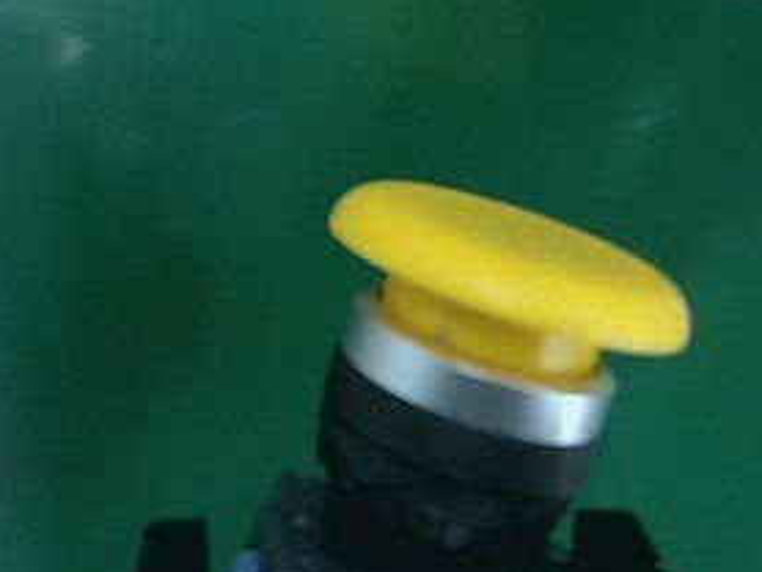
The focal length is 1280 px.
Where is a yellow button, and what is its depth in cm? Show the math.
Pixel: (504, 290)
Edge pixels: (331, 224), (673, 353)
Apparent size = √((673 − 331)² + (353 − 224)²) = 366 px
Physical size ≈ 4.1 cm
Distance from the camera = focal length × physical size / apparent size = 1280 × 4.1 / 366 = 14.3 cm
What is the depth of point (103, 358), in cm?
18.0
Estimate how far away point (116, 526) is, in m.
0.19
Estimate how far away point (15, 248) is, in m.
0.17
